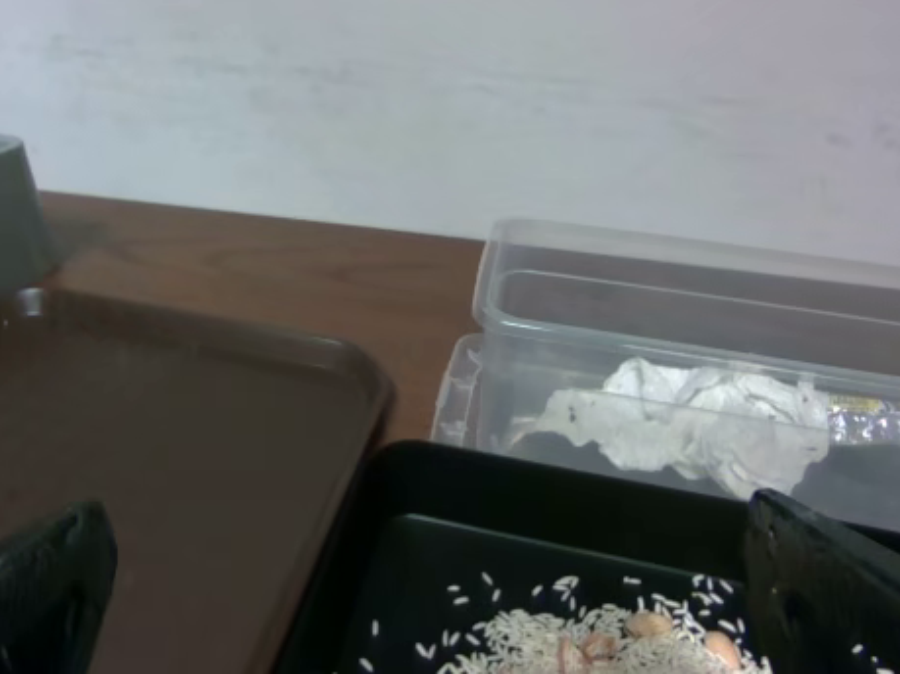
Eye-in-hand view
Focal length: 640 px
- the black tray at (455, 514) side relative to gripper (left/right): right
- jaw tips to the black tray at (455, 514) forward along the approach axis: 17.2 centimetres
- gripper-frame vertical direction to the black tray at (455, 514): down
